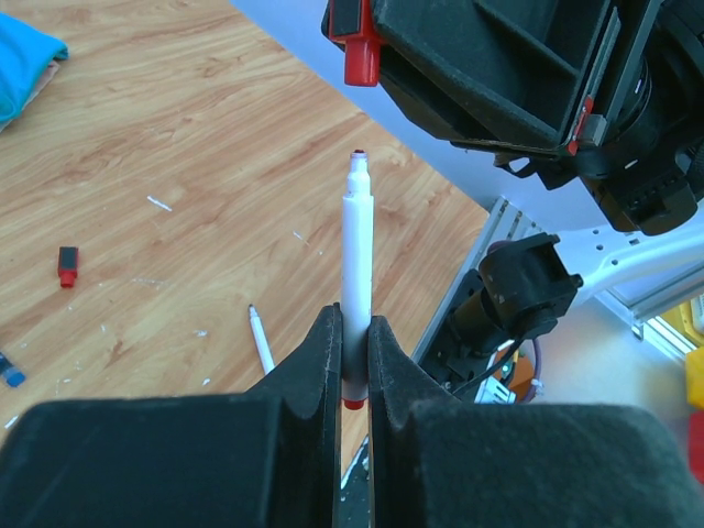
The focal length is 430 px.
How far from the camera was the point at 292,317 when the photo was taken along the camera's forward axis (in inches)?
16.44

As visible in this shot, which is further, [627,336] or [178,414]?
[627,336]

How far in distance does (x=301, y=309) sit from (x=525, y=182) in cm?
45.9

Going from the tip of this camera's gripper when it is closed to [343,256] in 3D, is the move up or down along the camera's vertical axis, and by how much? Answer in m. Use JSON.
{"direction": "up", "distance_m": 0.022}

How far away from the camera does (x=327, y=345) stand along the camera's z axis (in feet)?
0.356

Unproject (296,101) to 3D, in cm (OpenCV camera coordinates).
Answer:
(-9.0, -23.9, 61.7)

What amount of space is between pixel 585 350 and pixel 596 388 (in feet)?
0.187

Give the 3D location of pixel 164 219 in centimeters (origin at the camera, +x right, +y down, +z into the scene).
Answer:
(-18.8, -4.7, 41.4)

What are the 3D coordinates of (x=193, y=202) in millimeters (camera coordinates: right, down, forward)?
(-170, -67, 440)

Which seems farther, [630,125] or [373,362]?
[630,125]

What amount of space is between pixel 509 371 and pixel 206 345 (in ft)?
1.130

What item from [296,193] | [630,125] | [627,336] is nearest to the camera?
[630,125]

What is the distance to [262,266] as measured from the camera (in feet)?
1.423

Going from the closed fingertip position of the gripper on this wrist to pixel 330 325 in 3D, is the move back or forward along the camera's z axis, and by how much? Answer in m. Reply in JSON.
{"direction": "back", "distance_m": 0.024}

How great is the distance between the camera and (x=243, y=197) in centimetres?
47.4

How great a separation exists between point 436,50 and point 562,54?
60 mm

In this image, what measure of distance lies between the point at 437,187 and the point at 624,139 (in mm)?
452

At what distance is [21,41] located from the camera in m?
0.411

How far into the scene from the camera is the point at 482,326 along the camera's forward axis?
448 mm

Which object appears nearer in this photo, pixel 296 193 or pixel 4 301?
pixel 4 301

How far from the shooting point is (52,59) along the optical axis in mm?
448

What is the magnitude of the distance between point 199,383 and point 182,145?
27.2cm

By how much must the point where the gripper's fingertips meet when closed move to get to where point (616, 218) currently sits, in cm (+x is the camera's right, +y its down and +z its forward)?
(16.4, -5.0, 12.1)

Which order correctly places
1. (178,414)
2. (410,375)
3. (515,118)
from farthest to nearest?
(515,118) → (410,375) → (178,414)

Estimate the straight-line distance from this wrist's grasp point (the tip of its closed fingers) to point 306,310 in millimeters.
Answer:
285

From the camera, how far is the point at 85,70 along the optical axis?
47.2 centimetres

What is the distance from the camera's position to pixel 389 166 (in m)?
0.631
